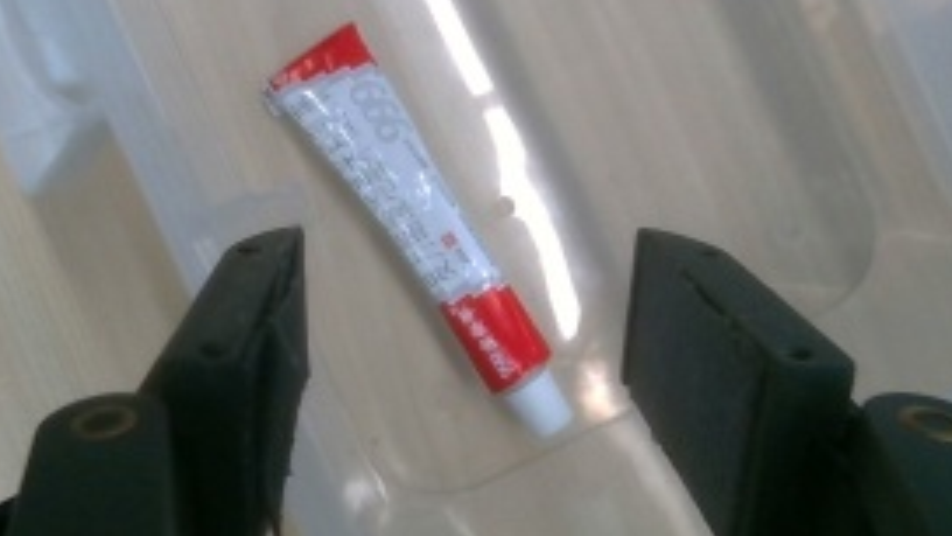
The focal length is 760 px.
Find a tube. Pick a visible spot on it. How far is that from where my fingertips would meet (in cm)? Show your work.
Where the fingertips would meet: at (457, 293), depth ~ 11.2 cm
Tube: at (330, 89), depth ~ 21.6 cm
Ahead = object depth - fingertip depth = 21.6 - 11.2 = 10.4 cm
Right of the fingertips ~ -2.7 cm
Down from the fingertips ~ -5.0 cm
Straight-line distance = sqrt(ahead**2 + right**2 + down**2) = sqrt(10.4**2 + (-2.7)**2 + (-5.0)**2) = 11.9 cm
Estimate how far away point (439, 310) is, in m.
0.210
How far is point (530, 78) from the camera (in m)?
0.234
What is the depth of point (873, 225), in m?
0.242
